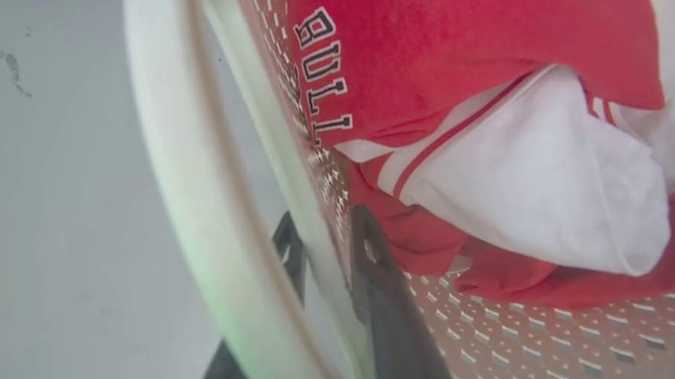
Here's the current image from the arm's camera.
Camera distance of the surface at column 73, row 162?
0.315m

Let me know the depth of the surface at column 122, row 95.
0.308m

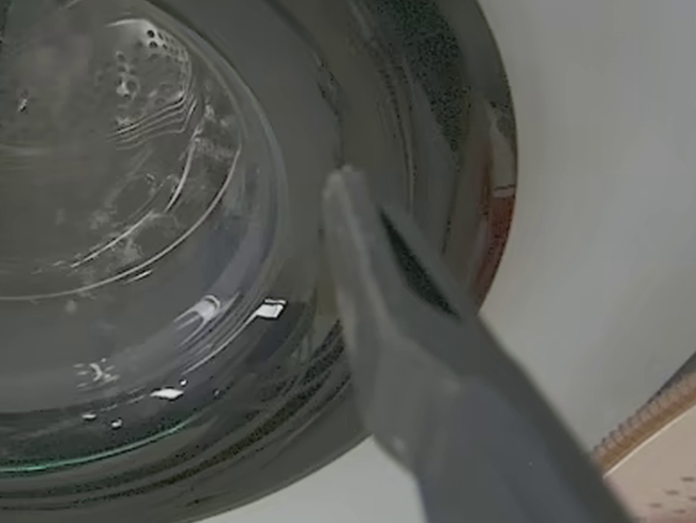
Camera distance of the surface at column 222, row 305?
0.525m

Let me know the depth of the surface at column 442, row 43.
0.380m

